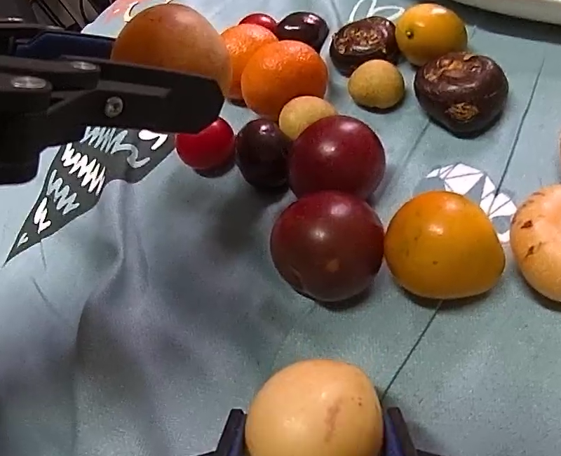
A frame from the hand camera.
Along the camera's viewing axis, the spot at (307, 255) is 14.1 cm out.
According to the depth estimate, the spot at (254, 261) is 18.3 cm from the camera.
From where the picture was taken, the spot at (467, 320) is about 13.9 cm away.
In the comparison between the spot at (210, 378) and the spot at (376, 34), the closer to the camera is the spot at (210, 378).
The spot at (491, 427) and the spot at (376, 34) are 20.3 cm apart.
